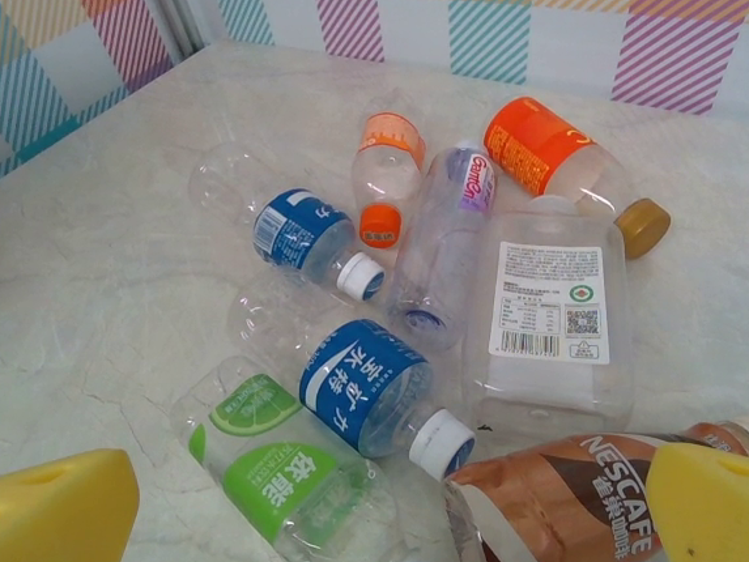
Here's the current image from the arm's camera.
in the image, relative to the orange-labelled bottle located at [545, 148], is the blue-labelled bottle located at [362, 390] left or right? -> Left.
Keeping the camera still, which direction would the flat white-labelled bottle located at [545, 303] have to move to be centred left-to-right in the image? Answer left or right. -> Left.
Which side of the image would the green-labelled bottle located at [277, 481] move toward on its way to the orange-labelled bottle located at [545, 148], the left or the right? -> Right.
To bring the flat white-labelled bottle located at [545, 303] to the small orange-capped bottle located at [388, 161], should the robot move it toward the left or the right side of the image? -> Left.
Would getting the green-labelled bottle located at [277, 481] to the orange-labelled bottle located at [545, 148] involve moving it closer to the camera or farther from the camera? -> Farther.
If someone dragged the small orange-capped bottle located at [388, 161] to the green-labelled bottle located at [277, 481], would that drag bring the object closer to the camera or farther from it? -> Closer.
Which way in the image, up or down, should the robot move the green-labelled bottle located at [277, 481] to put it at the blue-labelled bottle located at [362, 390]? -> Up.
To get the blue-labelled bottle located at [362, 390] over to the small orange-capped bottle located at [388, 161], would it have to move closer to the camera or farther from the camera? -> Farther.
